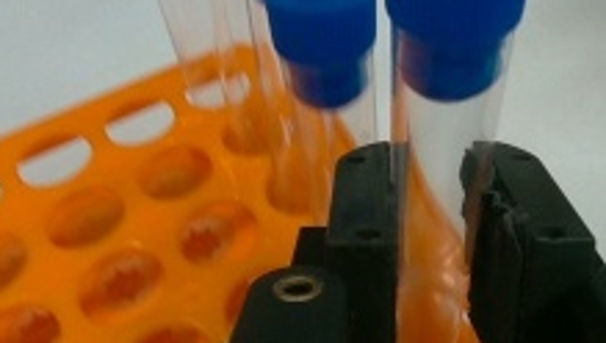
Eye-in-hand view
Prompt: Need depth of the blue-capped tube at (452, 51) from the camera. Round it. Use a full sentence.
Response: The image puts the blue-capped tube at (452, 51) at a depth of 6 cm.

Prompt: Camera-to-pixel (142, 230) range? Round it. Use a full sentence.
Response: Pixel (142, 230) has a depth from the camera of 14 cm.

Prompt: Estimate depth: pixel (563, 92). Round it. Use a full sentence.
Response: Pixel (563, 92) is at a depth of 22 cm.

